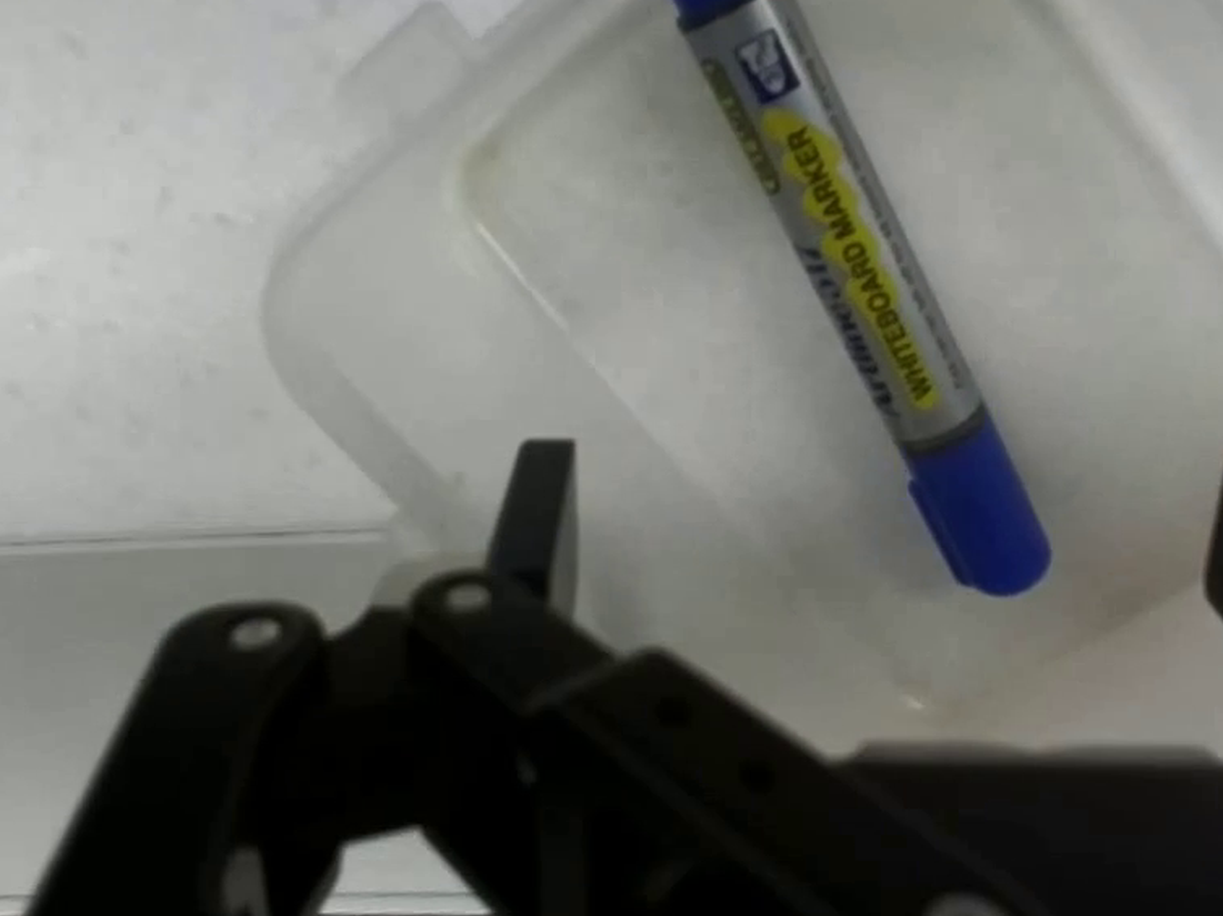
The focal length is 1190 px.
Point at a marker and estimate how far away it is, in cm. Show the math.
Pixel: (865, 242)
Endpoints: (820, 299), (912, 255)
Size in pixels = sqrt((912 - 820)^2 + (299 - 255)^2) = 102 px
True size ≈ 1.7 cm
Distance = focal length * true size / size in pixels = 1190 * 1.7 / 102 = 19.8 cm
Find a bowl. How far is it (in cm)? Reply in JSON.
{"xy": [351, 292], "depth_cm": 23.5}
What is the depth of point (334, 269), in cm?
23.4
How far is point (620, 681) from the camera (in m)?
0.096
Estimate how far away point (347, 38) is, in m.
0.216
